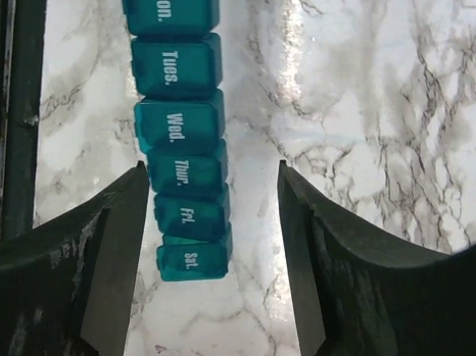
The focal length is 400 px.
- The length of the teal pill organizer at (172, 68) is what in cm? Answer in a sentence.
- Measured along its longest side, the teal pill organizer at (172, 68) is about 4.1 cm.
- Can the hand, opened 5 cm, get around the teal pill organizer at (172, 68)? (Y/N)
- Y
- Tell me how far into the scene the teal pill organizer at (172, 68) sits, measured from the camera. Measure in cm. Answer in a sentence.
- The distance between the lens and the teal pill organizer at (172, 68) is 18.1 cm.
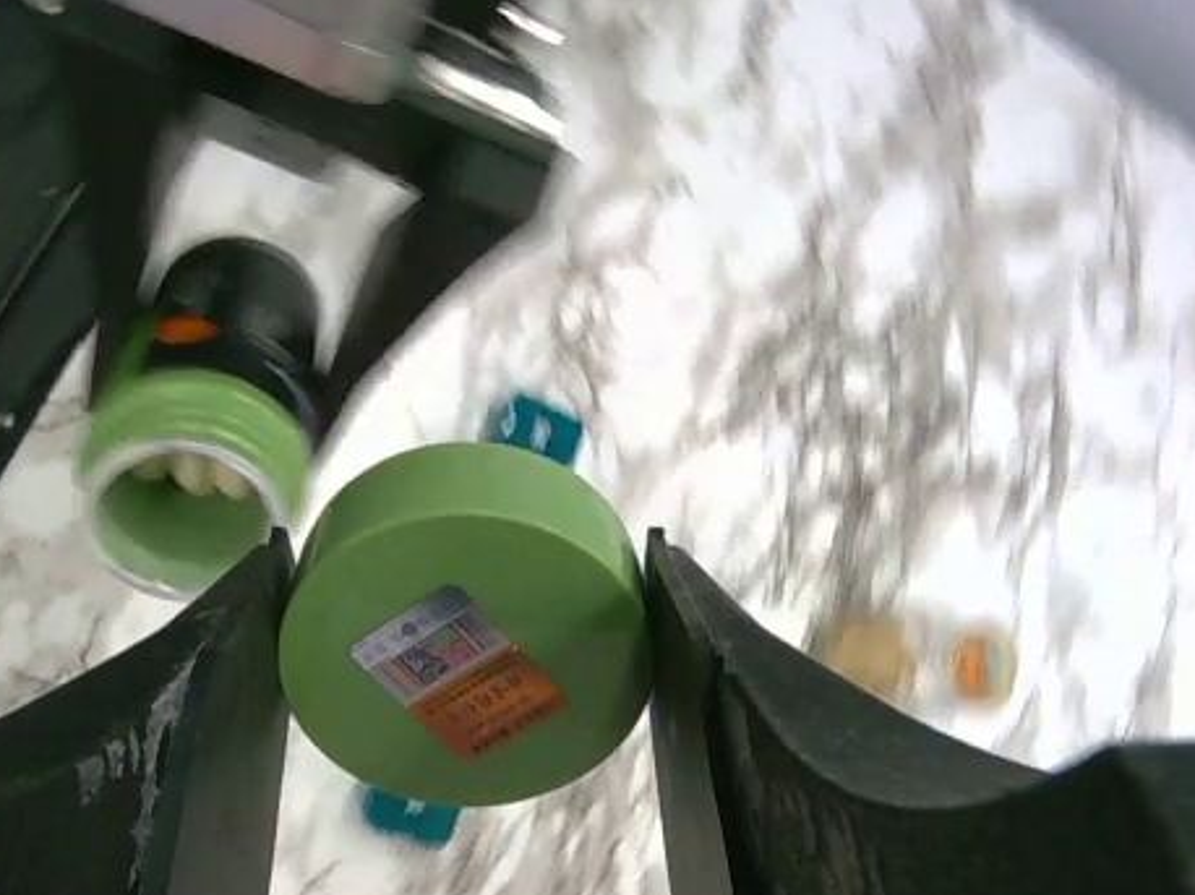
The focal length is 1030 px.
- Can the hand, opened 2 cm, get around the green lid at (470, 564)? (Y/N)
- N
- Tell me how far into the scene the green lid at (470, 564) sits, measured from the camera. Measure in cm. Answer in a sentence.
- The distance between the lens and the green lid at (470, 564) is 12.5 cm.
